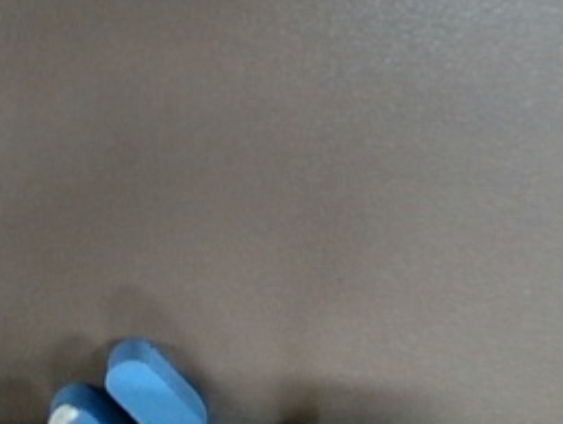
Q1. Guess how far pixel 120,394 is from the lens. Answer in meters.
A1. 0.139 m

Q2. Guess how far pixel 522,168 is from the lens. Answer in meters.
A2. 0.139 m

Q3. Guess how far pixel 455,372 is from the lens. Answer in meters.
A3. 0.150 m

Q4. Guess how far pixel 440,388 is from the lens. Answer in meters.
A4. 0.151 m

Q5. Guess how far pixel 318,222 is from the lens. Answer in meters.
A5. 0.139 m

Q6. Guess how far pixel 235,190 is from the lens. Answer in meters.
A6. 0.135 m

